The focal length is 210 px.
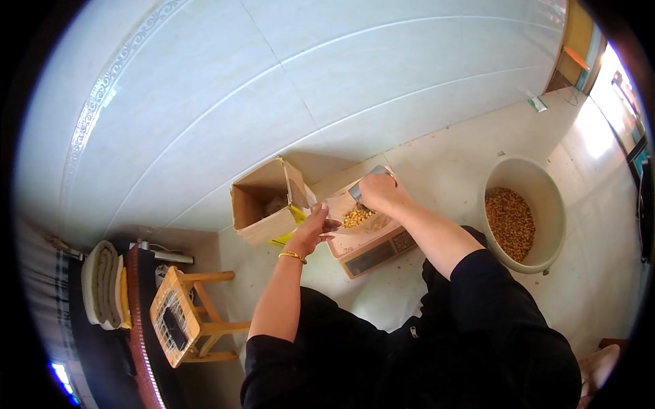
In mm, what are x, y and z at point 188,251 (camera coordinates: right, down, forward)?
(-932, 268, 1101)

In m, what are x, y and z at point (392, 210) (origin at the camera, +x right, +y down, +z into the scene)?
(0.105, 0.001, 0.370)

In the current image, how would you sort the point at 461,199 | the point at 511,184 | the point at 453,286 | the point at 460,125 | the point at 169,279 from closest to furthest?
the point at 453,286 < the point at 511,184 < the point at 169,279 < the point at 461,199 < the point at 460,125

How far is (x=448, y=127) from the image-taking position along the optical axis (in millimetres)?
854

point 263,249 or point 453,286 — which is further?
point 263,249

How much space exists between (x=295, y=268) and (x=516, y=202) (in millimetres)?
754

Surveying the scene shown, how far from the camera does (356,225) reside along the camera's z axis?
2.229 feet

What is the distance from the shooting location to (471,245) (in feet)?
0.832

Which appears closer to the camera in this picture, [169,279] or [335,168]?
[169,279]

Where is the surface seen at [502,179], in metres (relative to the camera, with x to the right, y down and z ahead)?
(0.500, -0.091, 0.476)

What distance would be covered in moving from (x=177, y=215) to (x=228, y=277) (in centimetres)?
42.4

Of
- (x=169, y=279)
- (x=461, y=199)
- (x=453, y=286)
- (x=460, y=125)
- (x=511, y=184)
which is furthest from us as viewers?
(x=460, y=125)

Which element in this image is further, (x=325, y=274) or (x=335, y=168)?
(x=335, y=168)

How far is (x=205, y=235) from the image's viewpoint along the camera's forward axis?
1072mm

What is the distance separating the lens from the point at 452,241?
27.6 centimetres

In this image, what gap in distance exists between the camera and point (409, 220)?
0.343 metres

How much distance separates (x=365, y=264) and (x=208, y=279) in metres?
0.692

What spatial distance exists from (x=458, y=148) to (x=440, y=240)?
0.740m

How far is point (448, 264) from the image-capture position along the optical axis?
0.907 feet

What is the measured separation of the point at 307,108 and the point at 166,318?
36.58 inches

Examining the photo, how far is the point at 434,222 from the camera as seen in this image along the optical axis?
12.08 inches

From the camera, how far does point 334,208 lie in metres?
0.734

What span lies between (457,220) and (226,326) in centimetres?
94.0
